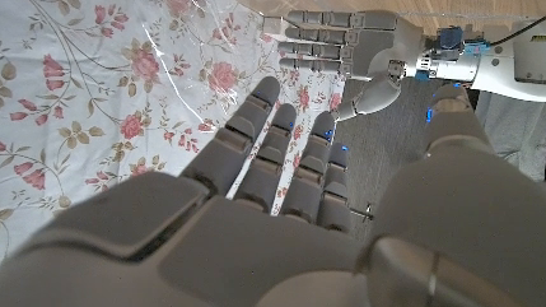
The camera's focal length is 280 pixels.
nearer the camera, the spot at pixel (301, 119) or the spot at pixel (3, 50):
the spot at pixel (3, 50)
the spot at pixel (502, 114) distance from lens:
1.19 metres
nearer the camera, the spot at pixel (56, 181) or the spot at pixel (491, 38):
the spot at pixel (491, 38)
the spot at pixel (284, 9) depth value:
0.74 metres
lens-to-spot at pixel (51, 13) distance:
0.55 metres
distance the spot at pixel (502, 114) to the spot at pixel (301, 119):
0.99 metres
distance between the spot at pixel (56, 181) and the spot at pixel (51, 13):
0.29 metres
